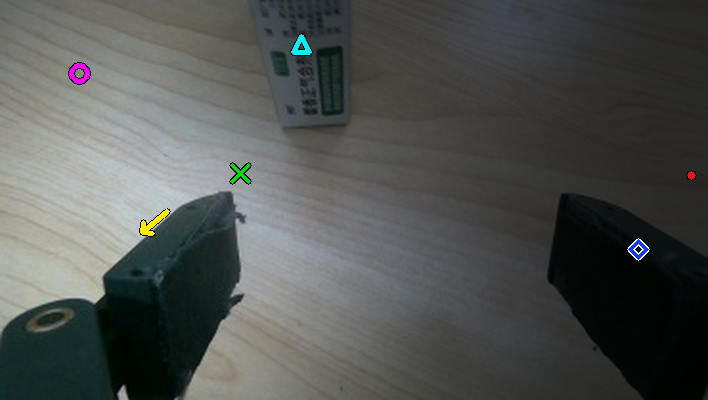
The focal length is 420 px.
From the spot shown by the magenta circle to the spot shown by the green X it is 3.3 inches.
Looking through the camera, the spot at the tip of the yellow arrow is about 5.8 inches away.
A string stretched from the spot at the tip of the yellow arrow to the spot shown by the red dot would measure 8.4 inches.
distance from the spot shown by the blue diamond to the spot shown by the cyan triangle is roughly 3.9 inches
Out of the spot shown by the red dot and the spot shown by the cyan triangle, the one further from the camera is the spot shown by the red dot.
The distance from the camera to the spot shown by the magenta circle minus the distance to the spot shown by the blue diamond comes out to 4.0 inches.
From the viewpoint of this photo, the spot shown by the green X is 6.2 inches away.
